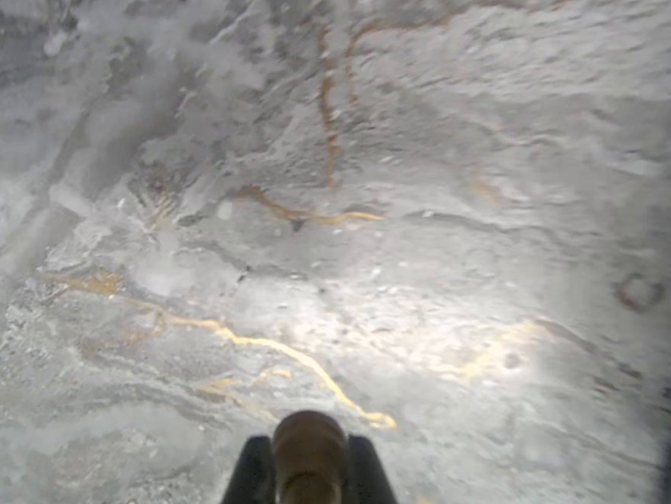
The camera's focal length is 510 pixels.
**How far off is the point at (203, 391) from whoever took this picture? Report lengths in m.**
roughly 0.166 metres

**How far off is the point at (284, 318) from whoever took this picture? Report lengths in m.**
roughly 0.158 metres

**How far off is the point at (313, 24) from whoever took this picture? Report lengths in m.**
roughly 0.130 metres

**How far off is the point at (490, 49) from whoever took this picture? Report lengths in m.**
roughly 0.133 metres

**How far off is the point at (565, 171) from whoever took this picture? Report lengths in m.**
roughly 0.144 metres

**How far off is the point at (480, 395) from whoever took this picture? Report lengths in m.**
roughly 0.167 metres

